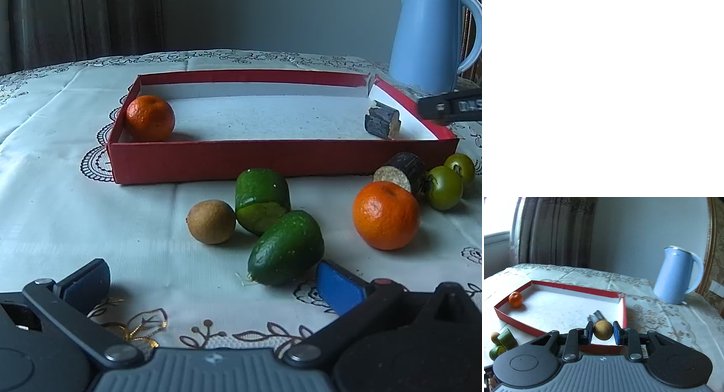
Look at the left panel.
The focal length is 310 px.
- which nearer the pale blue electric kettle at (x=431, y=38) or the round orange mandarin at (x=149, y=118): the round orange mandarin
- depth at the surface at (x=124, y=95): 38.6 centimeters
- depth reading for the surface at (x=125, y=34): 107.1 centimeters
